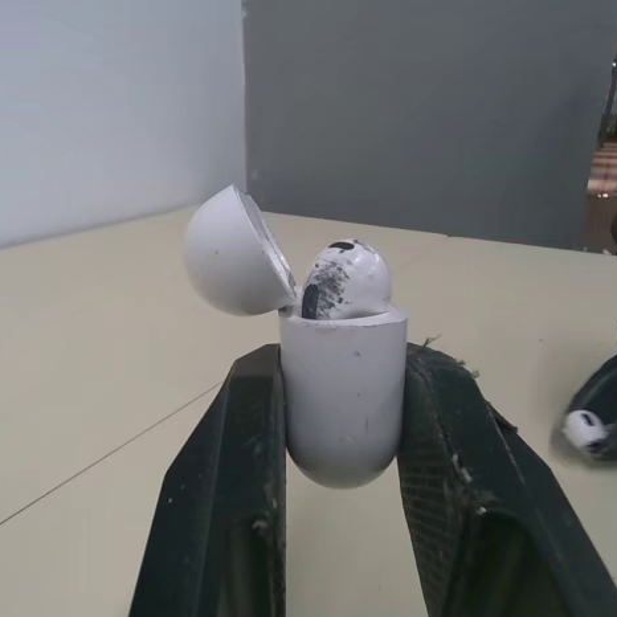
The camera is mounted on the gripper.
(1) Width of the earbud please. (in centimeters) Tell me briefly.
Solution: Roughly 1.7cm.
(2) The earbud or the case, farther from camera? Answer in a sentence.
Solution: That would be the earbud.
